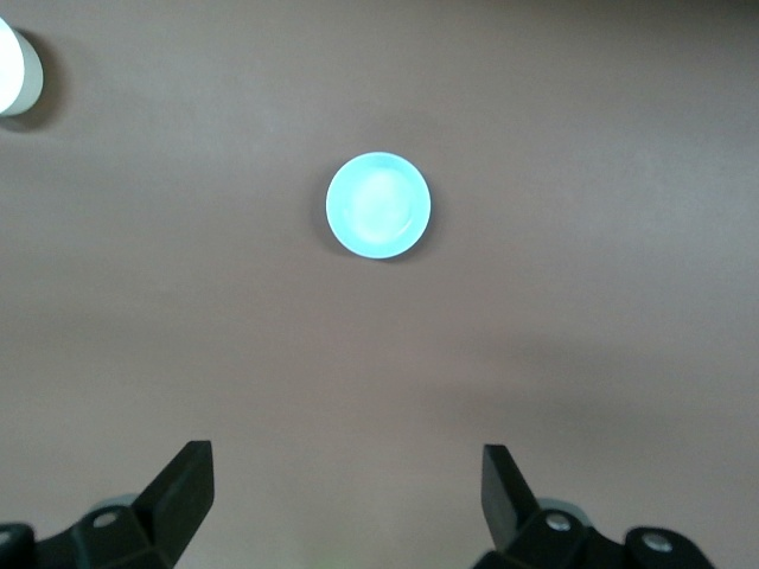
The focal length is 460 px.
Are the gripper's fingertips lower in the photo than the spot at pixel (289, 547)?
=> no
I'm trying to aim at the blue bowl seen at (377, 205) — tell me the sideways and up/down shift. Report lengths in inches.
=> 0.3 inches to the right, then 4.4 inches up
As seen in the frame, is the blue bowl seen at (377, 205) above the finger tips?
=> yes
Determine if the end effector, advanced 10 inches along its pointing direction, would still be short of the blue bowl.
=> yes
